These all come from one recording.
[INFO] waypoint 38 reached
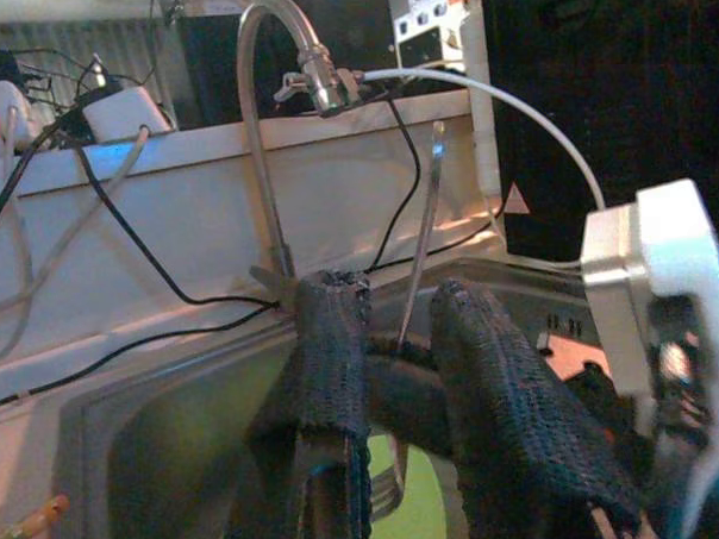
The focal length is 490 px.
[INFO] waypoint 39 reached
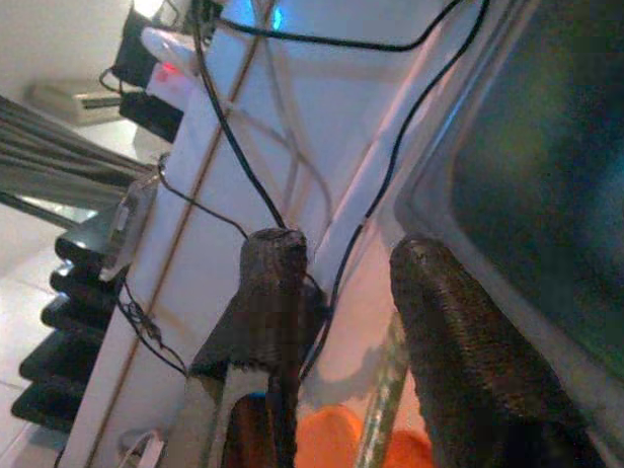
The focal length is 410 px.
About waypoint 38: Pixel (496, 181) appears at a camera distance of 63.8 centimetres.
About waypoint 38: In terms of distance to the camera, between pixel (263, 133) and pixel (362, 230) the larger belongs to pixel (362, 230).
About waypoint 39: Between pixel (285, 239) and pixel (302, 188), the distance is 37.5 centimetres.
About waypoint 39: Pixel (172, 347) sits 54.3 centimetres from the camera.
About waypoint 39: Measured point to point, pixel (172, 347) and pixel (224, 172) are 25.5 centimetres apart.
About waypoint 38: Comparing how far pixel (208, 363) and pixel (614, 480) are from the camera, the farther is pixel (208, 363).
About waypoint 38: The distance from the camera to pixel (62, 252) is 48.9 centimetres.
